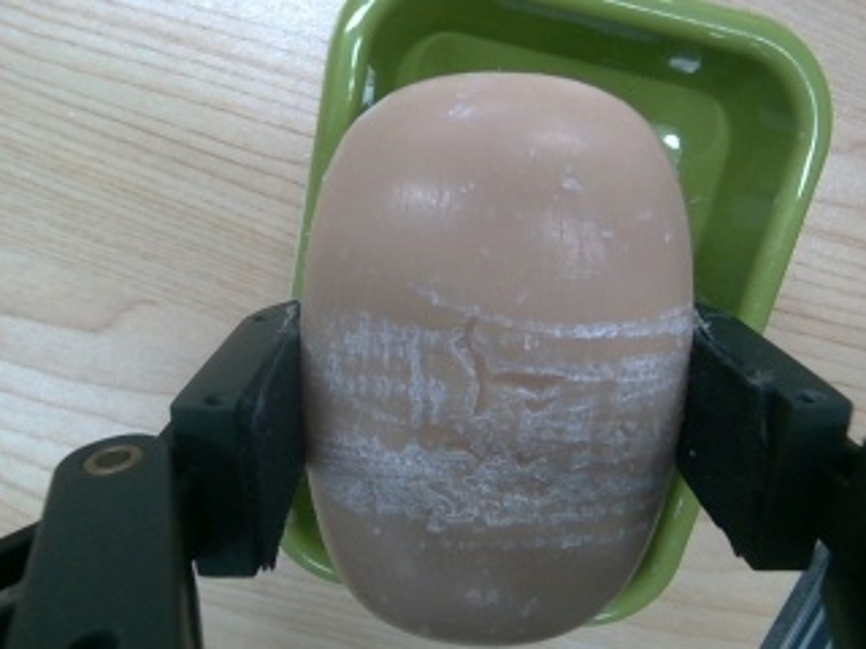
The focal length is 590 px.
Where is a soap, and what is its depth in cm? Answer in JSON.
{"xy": [496, 317], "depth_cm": 7.1}
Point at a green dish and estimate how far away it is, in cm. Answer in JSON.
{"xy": [713, 71], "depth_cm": 11.5}
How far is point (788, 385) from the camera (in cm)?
7.1
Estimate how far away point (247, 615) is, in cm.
17.5
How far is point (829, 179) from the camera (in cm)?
14.1
